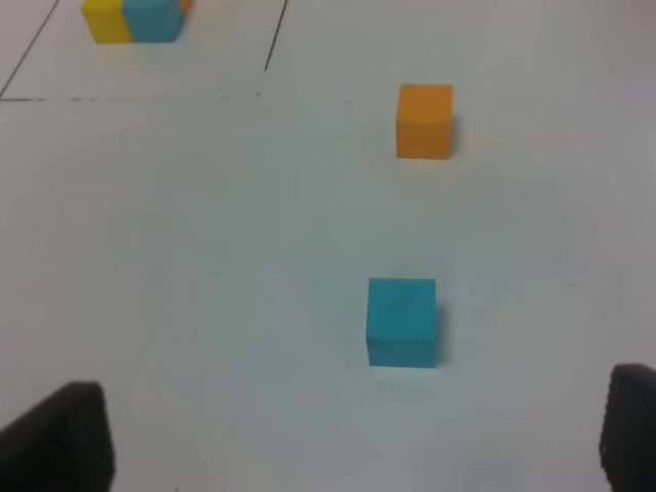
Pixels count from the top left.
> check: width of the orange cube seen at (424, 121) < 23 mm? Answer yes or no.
no
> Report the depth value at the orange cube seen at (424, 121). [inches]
18.0 in.
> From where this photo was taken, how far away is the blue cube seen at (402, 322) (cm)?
It's roughly 35.8 cm from the lens.
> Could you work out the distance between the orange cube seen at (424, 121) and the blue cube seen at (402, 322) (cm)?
They're about 17.1 cm apart.
